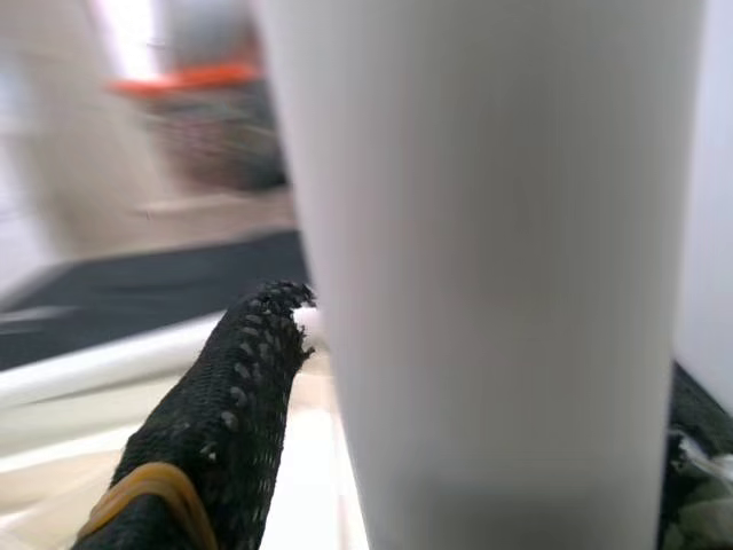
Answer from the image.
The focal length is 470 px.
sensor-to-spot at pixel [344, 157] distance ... 47 mm
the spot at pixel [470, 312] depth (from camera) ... 48 mm
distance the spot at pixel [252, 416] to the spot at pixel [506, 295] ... 36 mm
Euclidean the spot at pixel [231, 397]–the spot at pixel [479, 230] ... 38 mm
